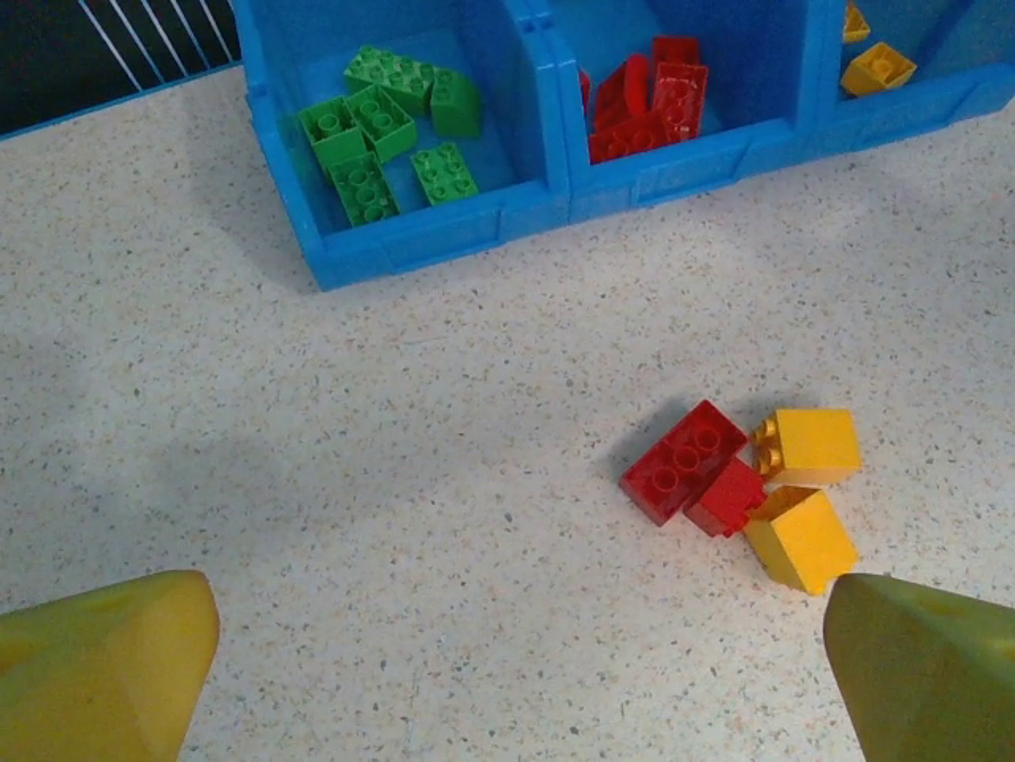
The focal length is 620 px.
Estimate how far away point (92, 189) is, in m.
0.429
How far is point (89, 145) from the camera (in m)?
0.445
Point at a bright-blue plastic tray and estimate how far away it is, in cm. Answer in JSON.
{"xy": [777, 56], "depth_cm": 36.0}
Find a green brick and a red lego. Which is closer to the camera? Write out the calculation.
Green brick: pixel (441, 170), depth ~ 39.5 cm
Red lego: pixel (685, 461), depth ~ 32.2 cm
Comparison: 32.2 < 39.5
Answer: red lego
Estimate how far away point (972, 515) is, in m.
0.324
